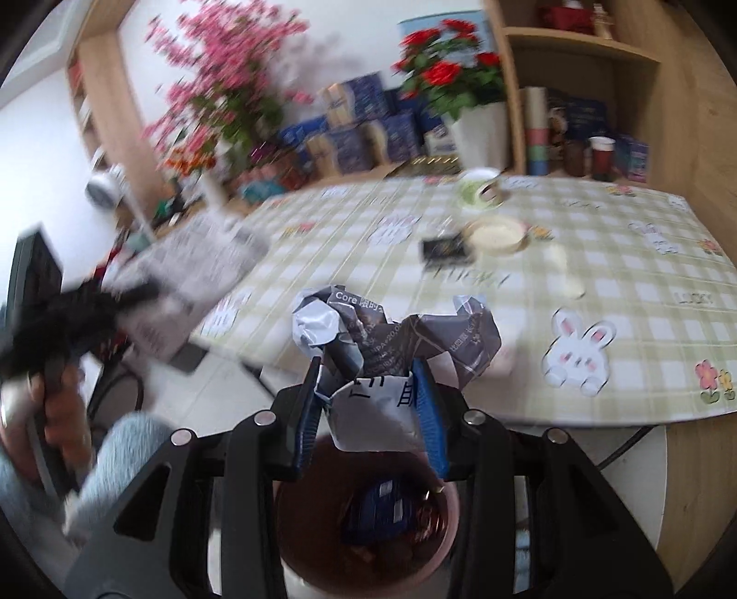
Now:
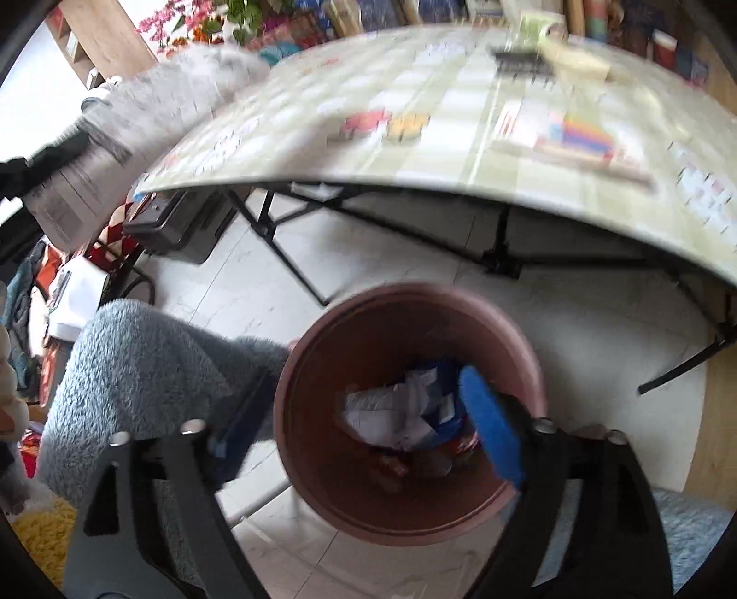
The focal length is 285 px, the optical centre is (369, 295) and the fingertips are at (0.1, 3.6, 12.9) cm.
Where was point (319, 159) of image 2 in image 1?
[297, 360]
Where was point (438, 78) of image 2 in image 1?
[381, 276]
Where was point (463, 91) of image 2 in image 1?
[394, 296]
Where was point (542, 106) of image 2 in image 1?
[448, 308]
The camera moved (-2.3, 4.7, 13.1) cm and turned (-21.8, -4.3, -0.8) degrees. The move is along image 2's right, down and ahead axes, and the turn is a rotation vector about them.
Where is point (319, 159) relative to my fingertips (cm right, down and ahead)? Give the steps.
Match in image 1: (297, 360)
Lens distortion: too large to triangulate
Depth ≈ 18.3 cm
Right of the camera ≈ -3.5 cm
Down from the camera ≈ -9.6 cm
From the fingertips = (right, down, depth) - fingertips = (-3.5, -9.6, 18.3) - (0.1, 3.6, 12.9) = (-3.6, -13.2, 5.4) cm
Is that point where the fingertips would close? no
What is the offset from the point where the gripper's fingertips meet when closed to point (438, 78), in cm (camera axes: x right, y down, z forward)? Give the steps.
Match in image 1: (381, 276)
Lens distortion: too large to triangulate
Depth ≈ 20.8 cm
Right of the camera ≈ 6.6 cm
Down from the camera ≈ -20.8 cm
From the fingertips = (right, down, depth) - fingertips = (6.6, -20.8, 20.8) - (0.1, 3.6, 12.9) = (6.5, -24.4, 7.9) cm
Is that point where the fingertips would close? no
